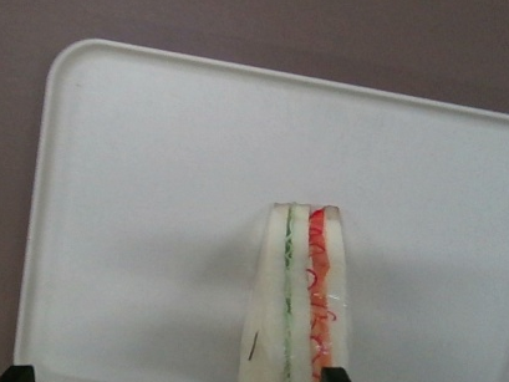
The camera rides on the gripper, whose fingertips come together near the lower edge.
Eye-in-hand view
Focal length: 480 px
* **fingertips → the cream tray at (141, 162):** 8 inches
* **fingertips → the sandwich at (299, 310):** 6 inches
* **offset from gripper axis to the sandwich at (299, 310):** right: 3 inches / down: 1 inch
